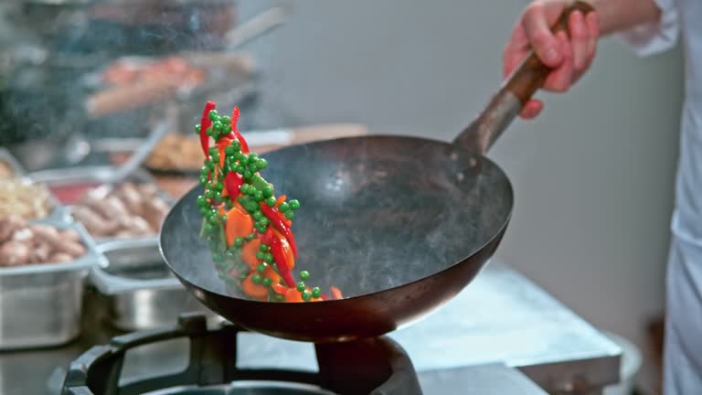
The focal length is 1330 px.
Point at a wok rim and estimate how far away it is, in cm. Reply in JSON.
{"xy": [372, 293], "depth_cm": 116.7}
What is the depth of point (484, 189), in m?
1.353
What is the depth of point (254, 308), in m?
1.175
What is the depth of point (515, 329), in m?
1.534
